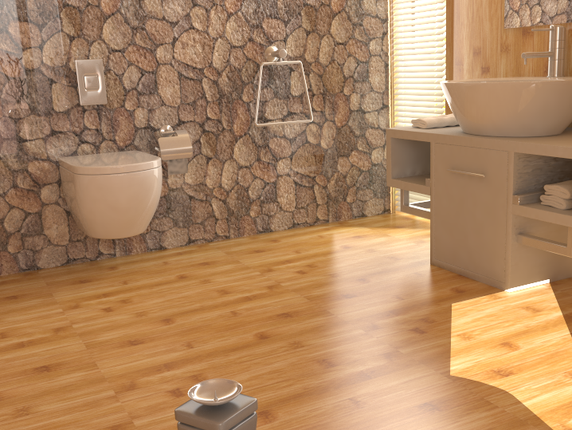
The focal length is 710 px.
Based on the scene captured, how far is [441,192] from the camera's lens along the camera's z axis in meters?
2.94

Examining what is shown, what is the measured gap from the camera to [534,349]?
2.13 m

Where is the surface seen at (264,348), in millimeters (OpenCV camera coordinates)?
(-70, 425, 2244)

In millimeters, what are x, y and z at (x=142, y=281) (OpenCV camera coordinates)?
(-618, 285, 3044)

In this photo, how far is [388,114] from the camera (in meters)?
4.01

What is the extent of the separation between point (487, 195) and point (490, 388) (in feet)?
3.26

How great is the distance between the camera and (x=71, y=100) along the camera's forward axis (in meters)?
3.23

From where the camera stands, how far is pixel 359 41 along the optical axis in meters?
3.84

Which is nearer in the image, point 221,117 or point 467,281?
point 467,281

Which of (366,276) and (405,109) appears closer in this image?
(366,276)

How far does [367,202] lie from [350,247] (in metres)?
0.68

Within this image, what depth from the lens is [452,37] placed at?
350cm

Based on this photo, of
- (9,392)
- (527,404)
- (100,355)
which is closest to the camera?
(527,404)

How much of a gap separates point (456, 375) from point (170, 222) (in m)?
1.92

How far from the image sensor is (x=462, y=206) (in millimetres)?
2832

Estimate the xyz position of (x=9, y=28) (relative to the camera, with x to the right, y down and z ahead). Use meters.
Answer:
(-1.17, -0.79, 3.07)

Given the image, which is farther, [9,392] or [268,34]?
[268,34]

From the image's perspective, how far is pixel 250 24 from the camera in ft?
11.7

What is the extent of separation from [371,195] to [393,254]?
0.84 metres

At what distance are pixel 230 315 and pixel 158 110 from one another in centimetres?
128

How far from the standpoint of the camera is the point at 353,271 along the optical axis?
9.92 ft

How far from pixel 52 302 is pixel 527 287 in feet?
6.11

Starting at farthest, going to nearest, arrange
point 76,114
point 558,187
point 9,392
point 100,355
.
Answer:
point 76,114 > point 558,187 > point 100,355 > point 9,392
